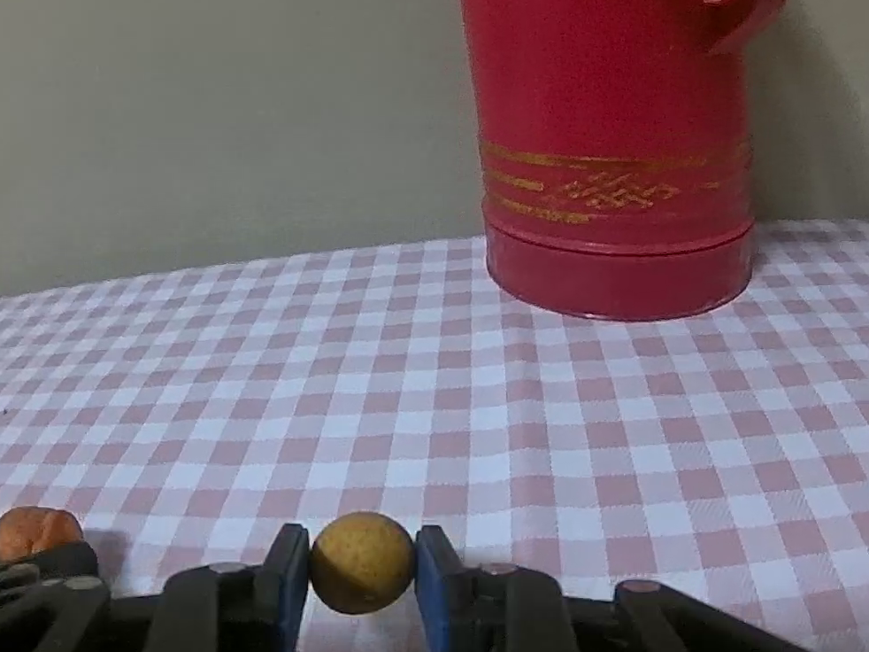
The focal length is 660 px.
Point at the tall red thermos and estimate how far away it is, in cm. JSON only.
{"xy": [618, 76], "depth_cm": 23.7}
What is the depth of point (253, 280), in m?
0.402
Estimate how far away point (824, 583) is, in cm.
15.2
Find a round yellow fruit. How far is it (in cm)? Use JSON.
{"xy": [363, 563], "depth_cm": 12.8}
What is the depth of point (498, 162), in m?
0.306
